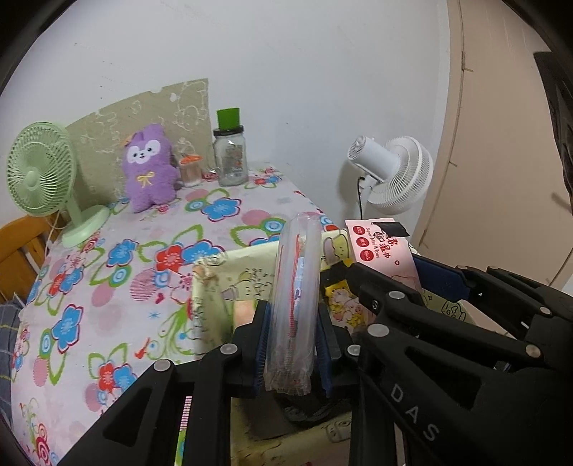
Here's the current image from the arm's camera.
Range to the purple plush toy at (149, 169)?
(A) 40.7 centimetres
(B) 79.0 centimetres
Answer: A
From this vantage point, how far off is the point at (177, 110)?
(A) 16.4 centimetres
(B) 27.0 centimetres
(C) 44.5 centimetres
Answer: C
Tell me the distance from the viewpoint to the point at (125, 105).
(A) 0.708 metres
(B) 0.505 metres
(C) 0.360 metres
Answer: C
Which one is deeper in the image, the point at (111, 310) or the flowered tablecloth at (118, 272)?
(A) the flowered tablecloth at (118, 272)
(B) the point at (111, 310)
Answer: A
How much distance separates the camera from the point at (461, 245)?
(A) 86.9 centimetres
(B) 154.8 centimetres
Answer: A
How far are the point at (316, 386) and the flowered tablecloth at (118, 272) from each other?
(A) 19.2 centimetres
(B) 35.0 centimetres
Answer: B
